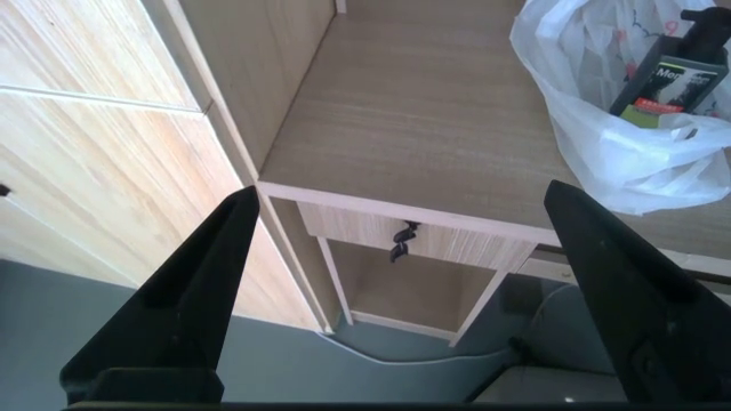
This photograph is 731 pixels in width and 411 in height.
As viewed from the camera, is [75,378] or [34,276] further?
[34,276]

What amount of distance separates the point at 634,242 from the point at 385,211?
0.30 metres

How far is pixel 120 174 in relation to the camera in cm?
41.8

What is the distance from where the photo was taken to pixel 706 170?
1.091 ft

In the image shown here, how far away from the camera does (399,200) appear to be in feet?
1.25

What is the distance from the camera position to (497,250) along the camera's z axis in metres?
0.44

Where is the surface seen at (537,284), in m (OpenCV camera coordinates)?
(0.472, 0.206, 1.027)

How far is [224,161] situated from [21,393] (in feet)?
3.55

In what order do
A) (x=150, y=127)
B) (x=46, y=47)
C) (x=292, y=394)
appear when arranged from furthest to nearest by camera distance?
(x=292, y=394)
(x=150, y=127)
(x=46, y=47)

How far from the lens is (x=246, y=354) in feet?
3.14

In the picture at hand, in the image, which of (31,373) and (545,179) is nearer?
(545,179)

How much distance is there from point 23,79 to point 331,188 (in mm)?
279

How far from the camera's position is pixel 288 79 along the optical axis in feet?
1.43

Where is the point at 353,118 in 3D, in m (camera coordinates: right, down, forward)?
(-0.015, -0.108, 0.439)

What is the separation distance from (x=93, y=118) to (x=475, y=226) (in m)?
0.38

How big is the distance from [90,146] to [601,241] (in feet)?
1.49

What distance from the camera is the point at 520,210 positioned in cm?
37.1

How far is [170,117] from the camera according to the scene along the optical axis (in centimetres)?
31.5

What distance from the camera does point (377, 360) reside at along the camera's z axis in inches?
36.86

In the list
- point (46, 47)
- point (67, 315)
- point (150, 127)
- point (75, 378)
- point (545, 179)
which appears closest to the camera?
point (75, 378)

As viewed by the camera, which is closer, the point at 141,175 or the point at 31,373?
the point at 141,175

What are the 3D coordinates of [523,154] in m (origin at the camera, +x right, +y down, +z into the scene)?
(0.172, -0.061, 0.406)

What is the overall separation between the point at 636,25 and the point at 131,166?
24.00 inches
